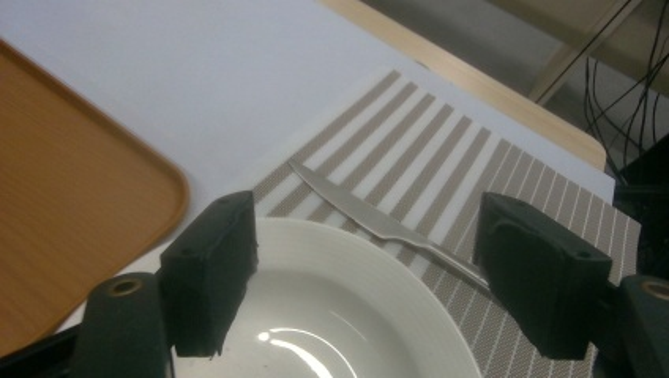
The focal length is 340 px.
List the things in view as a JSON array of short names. ["white plate", "knife", "striped placemat", "brown tray", "table", "black cables", "gripper fingers"]
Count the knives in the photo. One knife
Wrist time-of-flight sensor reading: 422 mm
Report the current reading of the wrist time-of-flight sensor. 422 mm
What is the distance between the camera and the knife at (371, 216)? roughly 270 millimetres
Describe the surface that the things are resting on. A pale table top
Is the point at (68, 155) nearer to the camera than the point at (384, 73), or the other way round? the point at (68, 155)
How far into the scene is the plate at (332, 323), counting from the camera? roughly 204 millimetres
